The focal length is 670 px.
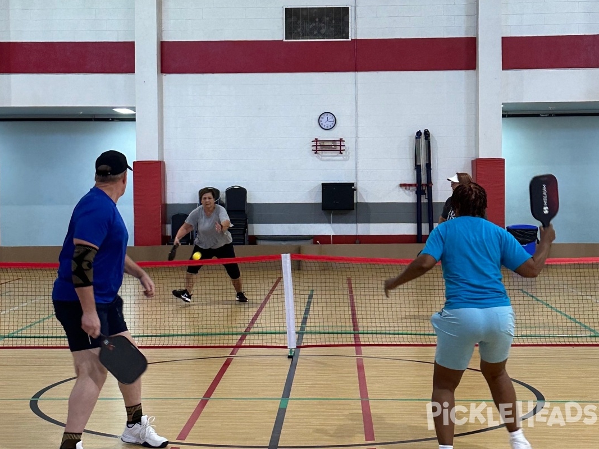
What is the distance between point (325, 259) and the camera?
8130mm

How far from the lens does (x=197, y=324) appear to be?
9621mm

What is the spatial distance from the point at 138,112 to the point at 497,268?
15.1 m

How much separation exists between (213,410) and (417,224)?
13014 mm

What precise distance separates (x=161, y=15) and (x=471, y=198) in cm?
1568

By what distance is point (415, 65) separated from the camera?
58.4ft

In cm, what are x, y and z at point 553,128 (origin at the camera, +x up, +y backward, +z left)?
(294, -2077, -782)

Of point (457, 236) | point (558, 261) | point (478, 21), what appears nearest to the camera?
point (457, 236)

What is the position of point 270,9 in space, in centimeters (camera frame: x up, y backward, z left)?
(572, -1790, 76)

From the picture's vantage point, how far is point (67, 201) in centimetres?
2173

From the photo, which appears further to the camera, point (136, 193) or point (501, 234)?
point (136, 193)

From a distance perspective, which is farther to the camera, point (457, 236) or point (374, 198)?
point (374, 198)

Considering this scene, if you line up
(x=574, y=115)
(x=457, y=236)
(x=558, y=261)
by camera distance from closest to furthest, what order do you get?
(x=457, y=236), (x=558, y=261), (x=574, y=115)

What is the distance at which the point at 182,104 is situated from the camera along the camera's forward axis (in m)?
18.1

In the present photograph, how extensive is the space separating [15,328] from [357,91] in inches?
445

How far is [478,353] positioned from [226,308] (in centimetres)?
472

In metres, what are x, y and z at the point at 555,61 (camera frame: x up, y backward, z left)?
(4.24, -17.58, -6.66)

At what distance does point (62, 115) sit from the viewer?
70.1 ft

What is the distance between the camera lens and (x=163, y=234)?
1792 centimetres

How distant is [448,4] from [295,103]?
4801 mm

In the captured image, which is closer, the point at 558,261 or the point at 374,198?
the point at 558,261

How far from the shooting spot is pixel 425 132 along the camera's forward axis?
17.6m

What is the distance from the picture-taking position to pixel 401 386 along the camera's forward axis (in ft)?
20.5
